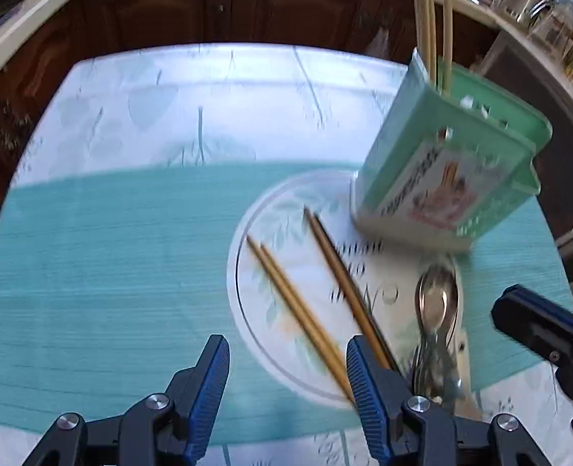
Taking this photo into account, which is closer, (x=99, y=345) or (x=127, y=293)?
(x=99, y=345)

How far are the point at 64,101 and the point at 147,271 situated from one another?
0.29 metres

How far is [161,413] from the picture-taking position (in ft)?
0.23

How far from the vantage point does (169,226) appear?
24.0cm

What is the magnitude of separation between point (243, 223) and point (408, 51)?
2.738ft

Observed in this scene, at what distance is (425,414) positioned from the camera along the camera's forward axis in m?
0.07

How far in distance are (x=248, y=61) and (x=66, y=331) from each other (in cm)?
37.6

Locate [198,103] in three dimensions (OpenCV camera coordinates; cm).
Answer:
(-9.7, -14.7, 31.7)

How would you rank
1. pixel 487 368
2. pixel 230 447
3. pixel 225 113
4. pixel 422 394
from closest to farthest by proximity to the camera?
pixel 230 447 → pixel 422 394 → pixel 487 368 → pixel 225 113

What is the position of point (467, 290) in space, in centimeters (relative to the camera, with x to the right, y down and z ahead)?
(17.2, 5.1, 25.5)

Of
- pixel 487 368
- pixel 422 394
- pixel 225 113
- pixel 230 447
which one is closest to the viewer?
pixel 230 447

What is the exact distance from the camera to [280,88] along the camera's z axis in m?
0.35

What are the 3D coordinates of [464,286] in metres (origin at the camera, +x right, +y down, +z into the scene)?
(0.168, 0.047, 0.256)

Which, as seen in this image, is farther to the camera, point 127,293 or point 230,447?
point 127,293

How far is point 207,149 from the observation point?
11.20 inches

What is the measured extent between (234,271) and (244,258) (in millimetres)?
14

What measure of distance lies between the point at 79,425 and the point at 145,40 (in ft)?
2.78

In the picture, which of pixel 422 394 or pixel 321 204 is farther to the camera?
pixel 321 204

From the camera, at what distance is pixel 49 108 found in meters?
0.30

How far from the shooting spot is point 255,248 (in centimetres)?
24.0

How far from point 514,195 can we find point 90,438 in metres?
0.28

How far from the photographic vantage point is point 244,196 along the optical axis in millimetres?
264

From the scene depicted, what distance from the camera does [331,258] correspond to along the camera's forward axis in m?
0.24
